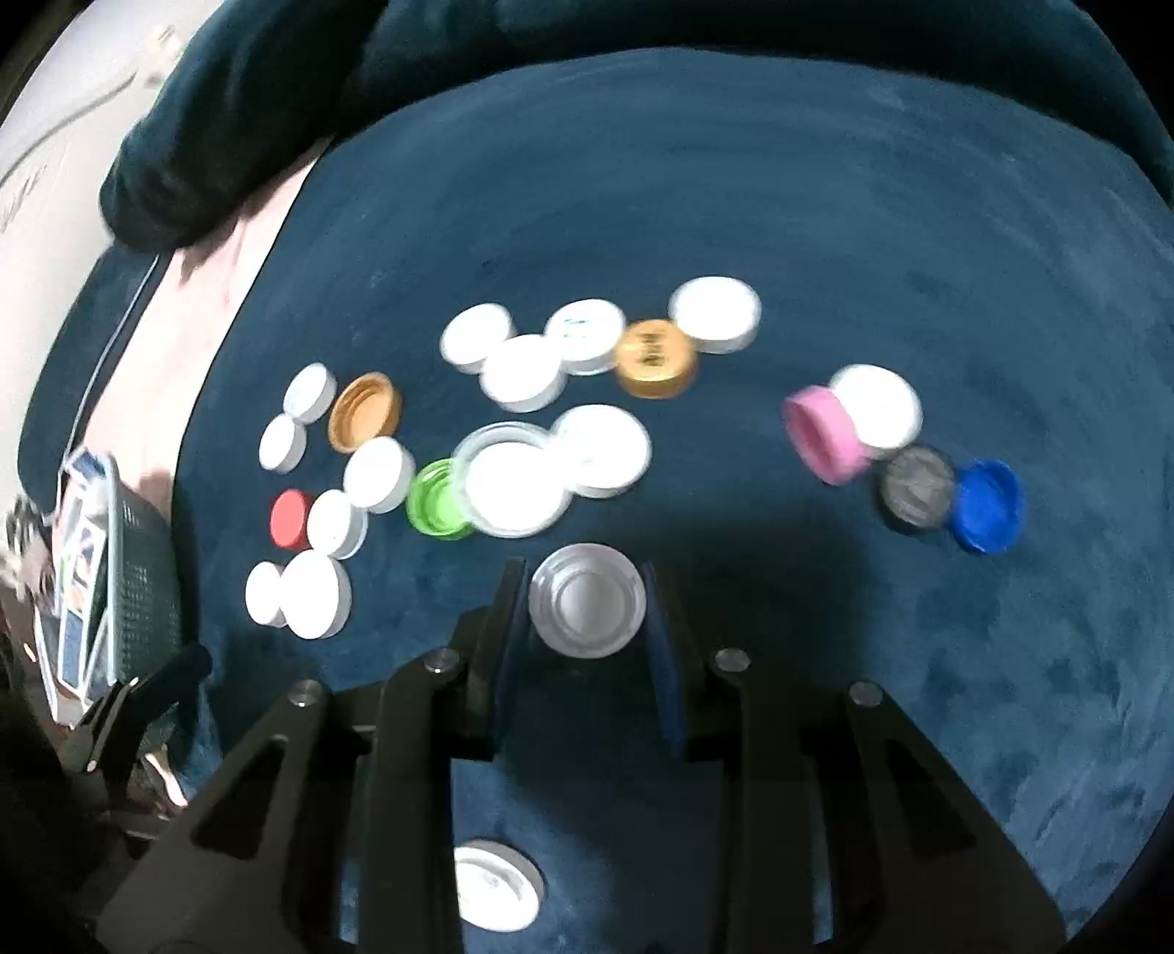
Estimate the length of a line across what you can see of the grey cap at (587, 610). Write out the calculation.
True span ≈ 3.1 cm
Edge pixels: (587, 543), (587, 659)
Apparent span = 659 - 543 = 116 px
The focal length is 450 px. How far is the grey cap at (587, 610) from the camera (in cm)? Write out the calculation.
Depth = focal length · true span / apparent span = 450 · 3.1 / 116 = 12.0 cm
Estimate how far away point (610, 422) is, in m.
0.15
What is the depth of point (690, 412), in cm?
15.7
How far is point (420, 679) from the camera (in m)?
0.07
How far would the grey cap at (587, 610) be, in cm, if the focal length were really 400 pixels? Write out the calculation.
Depth = focal length · true span / apparent span = 400 · 3.1 / 116 = 10.7 cm
